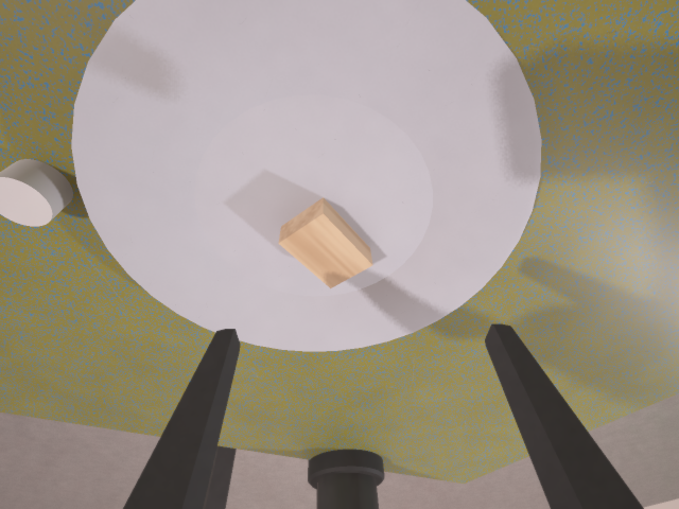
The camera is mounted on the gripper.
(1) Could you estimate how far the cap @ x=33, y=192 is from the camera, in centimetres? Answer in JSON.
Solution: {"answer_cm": 13.9}
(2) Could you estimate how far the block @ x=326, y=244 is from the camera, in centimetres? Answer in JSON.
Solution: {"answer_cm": 16.1}
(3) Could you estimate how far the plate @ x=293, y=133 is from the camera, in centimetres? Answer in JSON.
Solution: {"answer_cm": 13.9}
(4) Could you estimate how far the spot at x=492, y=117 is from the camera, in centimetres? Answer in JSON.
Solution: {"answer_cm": 12.9}
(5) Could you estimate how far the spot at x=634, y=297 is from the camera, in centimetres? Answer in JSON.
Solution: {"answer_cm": 22.1}
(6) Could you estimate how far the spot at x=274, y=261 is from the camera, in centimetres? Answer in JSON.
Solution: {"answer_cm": 18.5}
